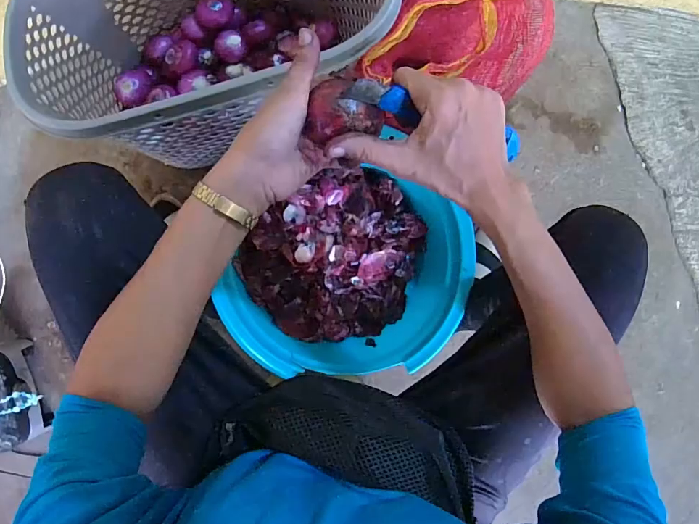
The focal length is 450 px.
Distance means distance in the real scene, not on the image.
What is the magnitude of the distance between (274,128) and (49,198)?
191 millimetres

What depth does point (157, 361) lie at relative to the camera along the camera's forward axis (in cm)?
29.9

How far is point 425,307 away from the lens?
72.3 centimetres

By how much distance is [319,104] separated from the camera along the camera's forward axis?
0.312 m

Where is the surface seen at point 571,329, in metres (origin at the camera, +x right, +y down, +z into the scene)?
(0.171, 0.047, 0.309)

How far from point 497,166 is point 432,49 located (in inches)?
16.55

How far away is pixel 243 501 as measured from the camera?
254mm

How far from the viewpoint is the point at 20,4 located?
1.196 feet

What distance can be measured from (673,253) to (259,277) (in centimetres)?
97.3

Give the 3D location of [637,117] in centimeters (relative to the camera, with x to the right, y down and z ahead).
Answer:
(71.1, -36.5, 88.6)

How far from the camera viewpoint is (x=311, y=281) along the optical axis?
27.74 inches

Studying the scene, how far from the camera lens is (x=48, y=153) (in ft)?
2.529

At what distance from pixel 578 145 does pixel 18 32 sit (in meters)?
1.014

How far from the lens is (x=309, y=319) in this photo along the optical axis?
730 millimetres

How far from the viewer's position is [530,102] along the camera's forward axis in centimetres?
86.8

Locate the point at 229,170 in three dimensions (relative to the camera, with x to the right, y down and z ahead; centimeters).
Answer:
(-8.3, -6.6, 30.5)
